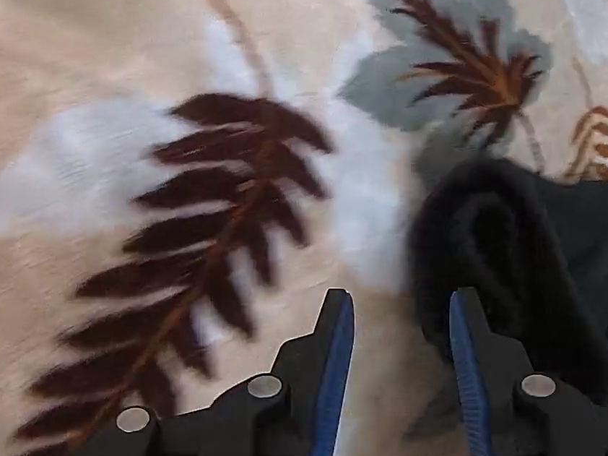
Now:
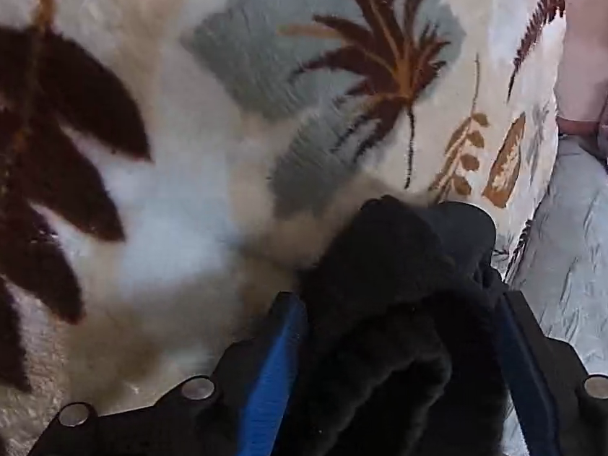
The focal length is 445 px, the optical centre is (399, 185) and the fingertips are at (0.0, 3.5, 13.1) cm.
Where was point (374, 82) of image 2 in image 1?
[479, 97]
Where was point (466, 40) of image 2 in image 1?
[556, 50]
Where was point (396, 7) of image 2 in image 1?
[476, 43]
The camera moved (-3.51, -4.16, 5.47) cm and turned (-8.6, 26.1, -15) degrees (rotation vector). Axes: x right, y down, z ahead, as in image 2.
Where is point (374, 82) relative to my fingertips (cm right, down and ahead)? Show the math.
Match in image 1: (479, 97)
Lens distortion: small
With the camera's turn undone = (479, 97) rotated by (8.6, -26.1, 15) degrees = (304, 21)
Disparity in x = 304 − 374 = -70 px
Pixels from centre = 304 − 399 = -95 px
Depth = (focal length × move right − pixels from centre × move ahead) / disparity = (445 × (-3.51) − (-95) × 5.47) / (-70) = (-1561.95 − (-519.65)) / (-70) = -1042.3 / (-70) = 14.9 cm
Right of the camera = (x − centre x) × depth / focal length = (374 − 399) × 14.9 / 445 = -0.8 cm
Down from the camera = (y − centre y) × depth / focal length = (82 − 185) × 14.9 / 445 = -3.4 cm
Offset = (right, down, depth) − fingertips = (-0.8, -3.4, 14.9) − (0.0, 3.5, 13.1) = (-0.8, -6.9, 1.8) cm
If I closed now, would that point be between the fingertips? no
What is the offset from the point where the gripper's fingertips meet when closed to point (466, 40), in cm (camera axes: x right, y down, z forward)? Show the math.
Match in image 1: (556, 50)
Lens distortion: too large to triangulate
Estimated depth ≈ 23.6 cm
Right of the camera ≈ 3.7 cm
Down from the camera ≈ -8.0 cm
Offset = (right, down, depth) − fingertips = (3.7, -8.0, 23.6) − (0.0, 3.5, 13.1) = (3.7, -11.5, 10.5) cm
If I closed now, would that point be between the fingertips? no
